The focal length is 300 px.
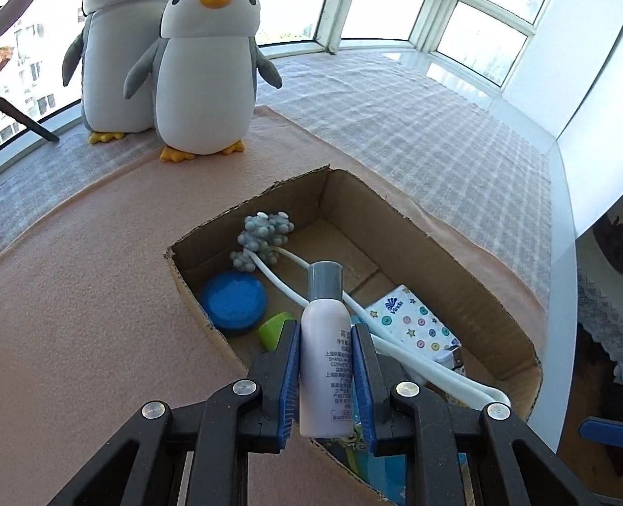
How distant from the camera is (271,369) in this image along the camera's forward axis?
3.47 inches

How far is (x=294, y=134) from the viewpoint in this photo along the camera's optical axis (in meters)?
0.402

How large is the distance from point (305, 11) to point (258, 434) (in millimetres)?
854

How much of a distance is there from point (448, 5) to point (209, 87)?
1358 millimetres

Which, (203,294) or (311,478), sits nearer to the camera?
(311,478)

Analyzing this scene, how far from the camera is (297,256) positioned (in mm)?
250

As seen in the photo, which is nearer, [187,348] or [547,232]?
[187,348]

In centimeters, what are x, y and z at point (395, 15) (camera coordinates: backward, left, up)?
(-89.6, -32.1, 94.5)

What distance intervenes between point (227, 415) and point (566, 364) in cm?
41.3

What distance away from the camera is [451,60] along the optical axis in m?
1.099

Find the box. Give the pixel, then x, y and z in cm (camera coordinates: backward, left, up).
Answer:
(486,303), at (-21.8, -14.4, -4.2)

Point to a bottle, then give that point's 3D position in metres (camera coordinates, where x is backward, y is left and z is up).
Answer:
(324, 359), at (-0.105, -0.004, -0.039)

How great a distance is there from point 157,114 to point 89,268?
0.177 meters

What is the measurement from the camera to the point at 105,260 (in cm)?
23.2

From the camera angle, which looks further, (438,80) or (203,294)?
(438,80)

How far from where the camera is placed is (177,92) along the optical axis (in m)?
0.253

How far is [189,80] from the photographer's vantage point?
24.7 cm

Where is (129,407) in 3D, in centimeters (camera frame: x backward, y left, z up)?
(-16.9, 13.3, -11.1)

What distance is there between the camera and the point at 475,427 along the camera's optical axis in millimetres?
62
